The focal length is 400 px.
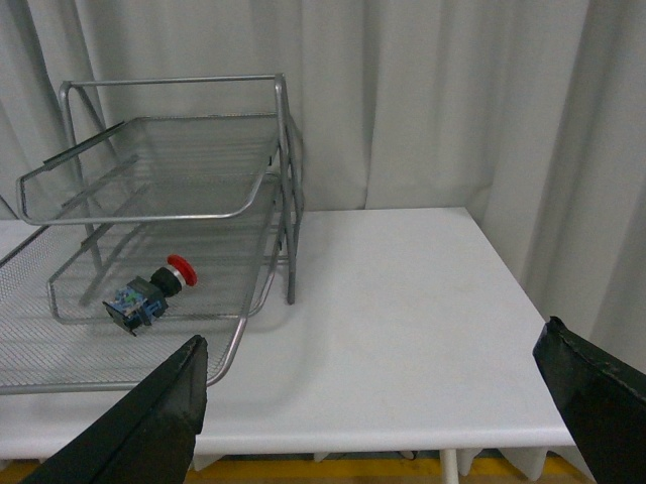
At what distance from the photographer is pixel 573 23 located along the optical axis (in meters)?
0.531

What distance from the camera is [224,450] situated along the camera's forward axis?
0.359 meters

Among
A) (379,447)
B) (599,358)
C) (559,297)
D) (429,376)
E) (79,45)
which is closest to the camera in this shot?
(599,358)

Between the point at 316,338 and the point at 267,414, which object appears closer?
the point at 267,414

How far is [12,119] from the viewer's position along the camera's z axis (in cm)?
63.6

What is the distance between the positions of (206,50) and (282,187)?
0.252m

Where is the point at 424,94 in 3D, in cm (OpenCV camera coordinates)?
(15.8, -24.0, 62.8)

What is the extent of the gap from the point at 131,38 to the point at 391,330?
55.2 cm

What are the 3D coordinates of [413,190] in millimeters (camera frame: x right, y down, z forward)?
(161, -102, 721)

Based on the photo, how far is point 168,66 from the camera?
1.990 feet

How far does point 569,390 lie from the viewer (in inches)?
3.43

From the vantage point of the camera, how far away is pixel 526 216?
2.143ft

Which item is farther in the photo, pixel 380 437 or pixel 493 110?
pixel 493 110

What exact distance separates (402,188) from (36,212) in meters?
0.537

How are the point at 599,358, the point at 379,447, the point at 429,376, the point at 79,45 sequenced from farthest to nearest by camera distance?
the point at 79,45, the point at 429,376, the point at 379,447, the point at 599,358

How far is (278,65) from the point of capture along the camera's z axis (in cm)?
59.9

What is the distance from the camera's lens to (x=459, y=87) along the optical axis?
24.46 inches

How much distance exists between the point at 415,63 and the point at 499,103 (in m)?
0.150

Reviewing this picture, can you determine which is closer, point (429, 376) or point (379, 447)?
point (379, 447)

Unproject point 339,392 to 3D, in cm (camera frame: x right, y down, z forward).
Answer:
(1.6, 14.6, 40.2)

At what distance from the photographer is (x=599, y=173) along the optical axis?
2.160 feet

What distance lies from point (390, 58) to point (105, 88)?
434 millimetres
